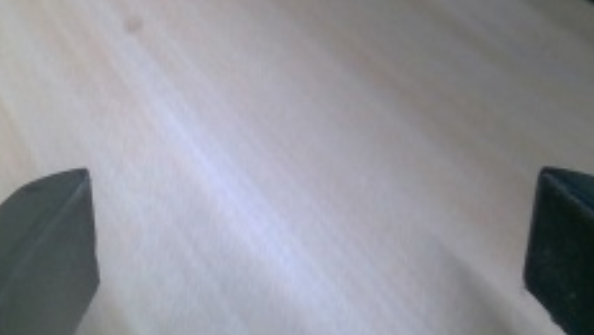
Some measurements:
checking depth order, the point at (x=162, y=85) or the point at (x=446, y=308) nearer the camera?
the point at (x=446, y=308)
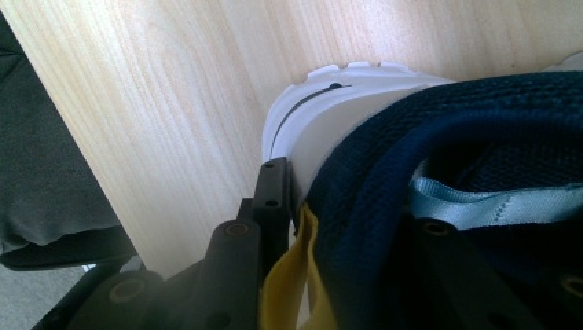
checking depth order, the point at (x=338, y=227) or the point at (x=117, y=187) nearer the camera?
the point at (x=338, y=227)
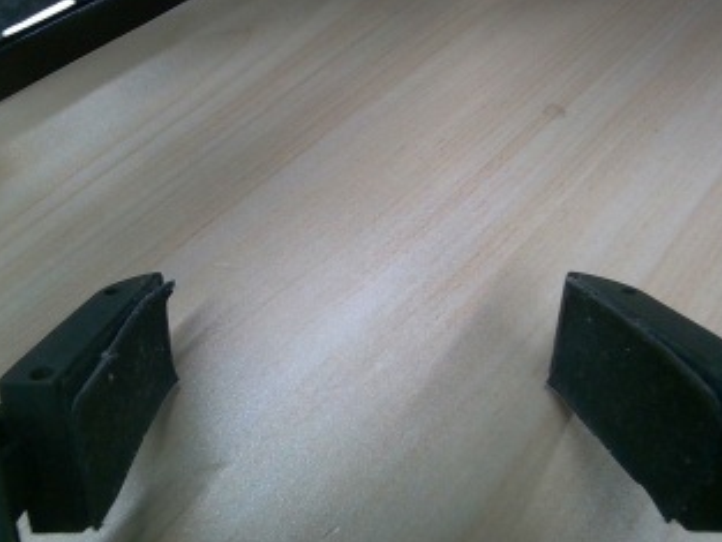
checking depth order, the point at (x=192, y=282) or the point at (x=471, y=35) nearer the camera?
the point at (x=192, y=282)
